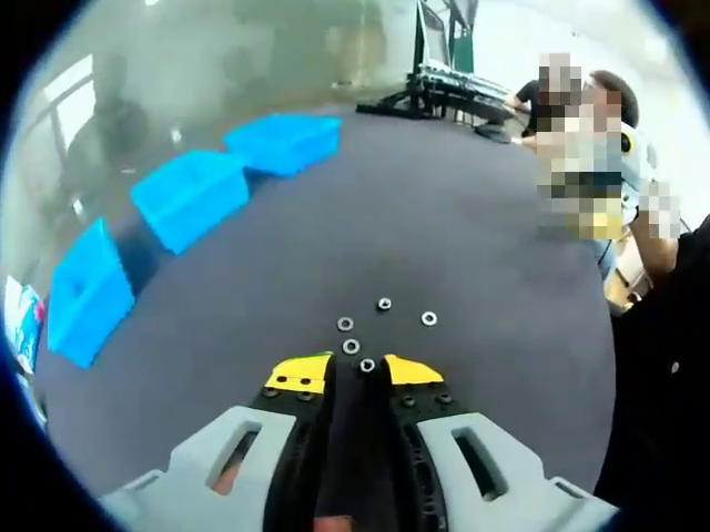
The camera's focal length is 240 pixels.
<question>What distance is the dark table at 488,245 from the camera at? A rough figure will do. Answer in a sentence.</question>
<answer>The camera is 20 cm from the dark table at 488,245.</answer>
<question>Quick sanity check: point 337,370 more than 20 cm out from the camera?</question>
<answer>No</answer>
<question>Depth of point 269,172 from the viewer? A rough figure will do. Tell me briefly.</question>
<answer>Around 29 cm.</answer>
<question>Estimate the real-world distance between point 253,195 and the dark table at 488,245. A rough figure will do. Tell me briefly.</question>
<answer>26 cm</answer>
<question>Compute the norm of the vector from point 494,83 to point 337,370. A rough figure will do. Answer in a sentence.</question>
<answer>I'd say 75 cm.</answer>
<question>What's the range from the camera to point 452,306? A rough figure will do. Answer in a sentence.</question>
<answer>It's roughly 15 cm from the lens.</answer>
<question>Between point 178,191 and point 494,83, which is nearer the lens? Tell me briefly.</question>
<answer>Point 178,191.</answer>
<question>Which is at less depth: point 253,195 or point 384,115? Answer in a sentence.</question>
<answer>Point 253,195 sits closer.</answer>
